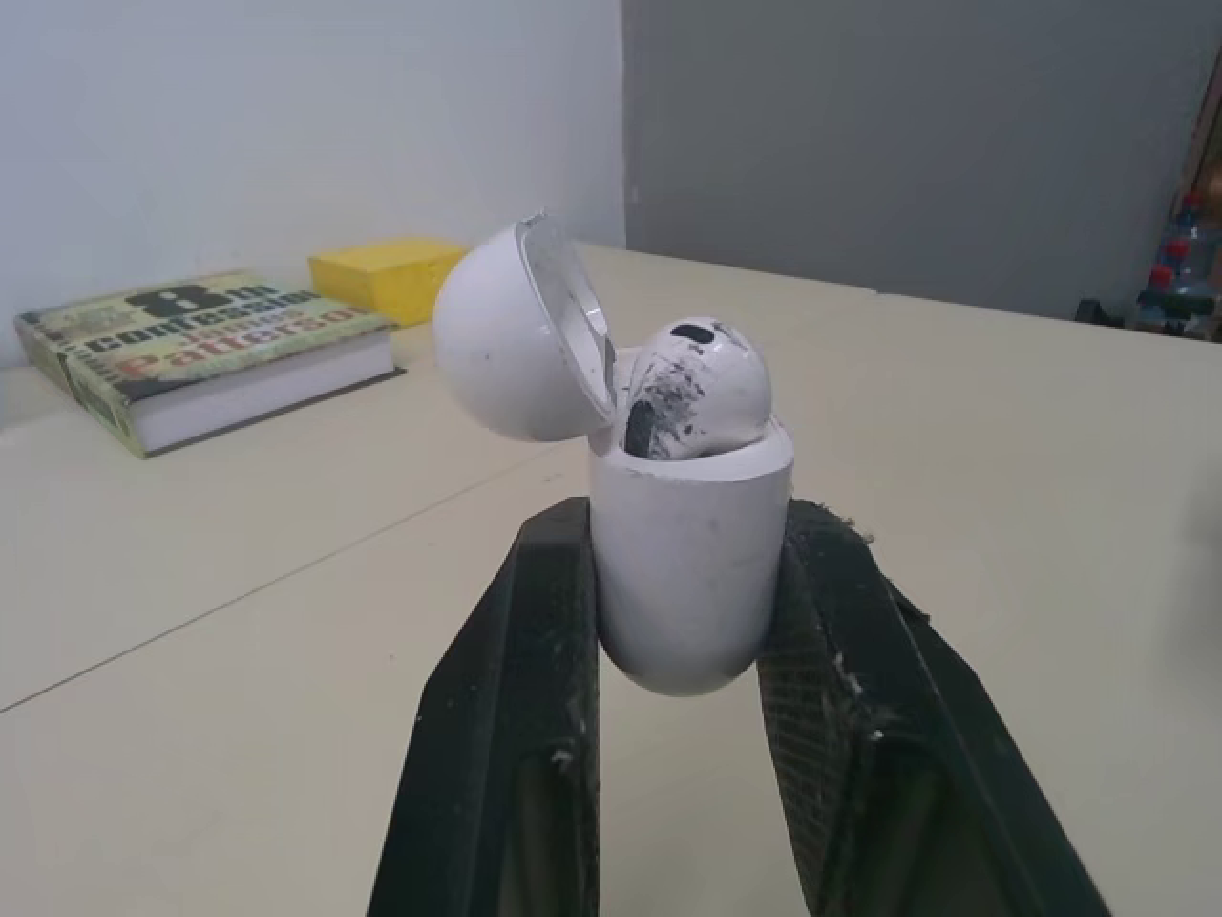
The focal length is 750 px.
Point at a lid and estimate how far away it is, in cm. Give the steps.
Pixel: (520, 325)
Opposite edges: (480, 247), (564, 437)
Size in pixels = √((564 − 480)² + (437 − 247)²) = 208 px
Real size ≈ 1.9 cm
Depth = focal length × real size ÷ size in pixels = 750 × 1.9 ÷ 208 = 6.9 cm
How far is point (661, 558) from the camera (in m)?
0.070
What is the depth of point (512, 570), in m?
0.072
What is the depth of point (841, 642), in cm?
6.3
